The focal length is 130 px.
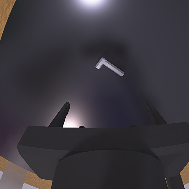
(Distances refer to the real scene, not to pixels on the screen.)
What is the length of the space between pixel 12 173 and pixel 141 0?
149.9 centimetres

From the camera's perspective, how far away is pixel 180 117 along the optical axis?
0.251m

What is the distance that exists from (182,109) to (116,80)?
0.162m

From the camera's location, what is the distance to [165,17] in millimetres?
152

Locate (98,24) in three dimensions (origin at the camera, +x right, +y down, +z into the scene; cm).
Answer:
(0.4, -9.8, 16.9)

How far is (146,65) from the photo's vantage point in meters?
0.196

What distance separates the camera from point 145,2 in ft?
0.472

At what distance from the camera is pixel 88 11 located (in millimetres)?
159

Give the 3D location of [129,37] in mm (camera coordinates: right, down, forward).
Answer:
(48, -83, 175)

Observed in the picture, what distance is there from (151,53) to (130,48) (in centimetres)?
3.4

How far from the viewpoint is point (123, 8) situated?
0.503 ft

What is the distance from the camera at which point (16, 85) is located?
233 mm

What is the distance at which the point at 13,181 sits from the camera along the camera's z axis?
91.6cm

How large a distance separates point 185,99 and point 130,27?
0.588 feet

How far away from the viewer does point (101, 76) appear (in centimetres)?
21.3

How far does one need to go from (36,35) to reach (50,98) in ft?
0.383

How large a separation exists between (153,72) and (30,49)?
20.7 cm

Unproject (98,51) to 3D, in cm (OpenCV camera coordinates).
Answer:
(0.6, -6.4, 19.0)
